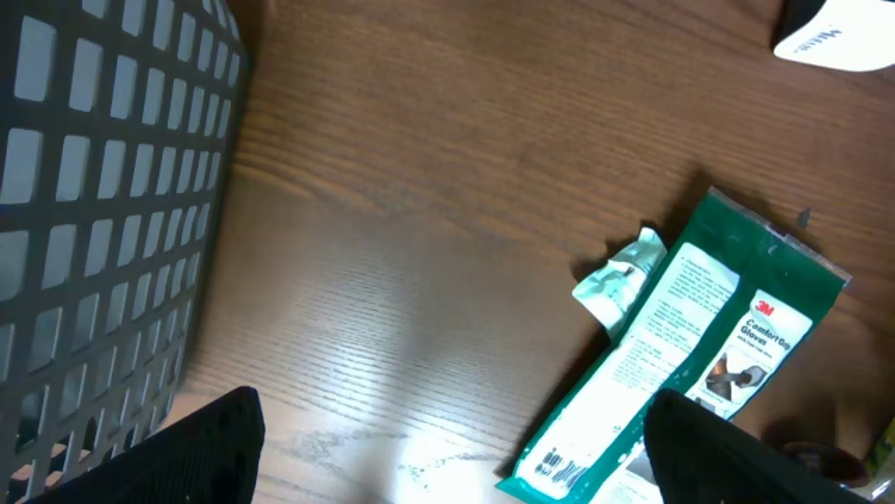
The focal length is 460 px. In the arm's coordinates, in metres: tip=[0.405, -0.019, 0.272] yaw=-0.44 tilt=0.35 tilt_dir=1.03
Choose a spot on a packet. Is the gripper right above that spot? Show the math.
Packet: pixel (607, 291)
Where the gripper would land: (435, 255)
Error right in the picture: about 0.135 m
Error up in the picture: about -0.025 m
Picture right, in the arm's axes = (cos(yaw), sin(yaw)) = (cos(-0.44), sin(-0.44)) = (0.905, -0.426)
Picture up, in the arm's axes = (-sin(yaw), cos(yaw)) = (0.426, 0.905)
Move = error right * picture right + error up * picture up = 0.135 * (0.905, -0.426) + (-0.025) * (0.426, 0.905) = (0.112, -0.080) m
New position = tip + move = (0.405, -0.019) + (0.112, -0.080) = (0.517, -0.099) m
Length of the move = sqrt(0.112^2 + (-0.080)^2) = 0.138 m
Lined up (within 0.02 m)? 0.138 >= 0.02, so no
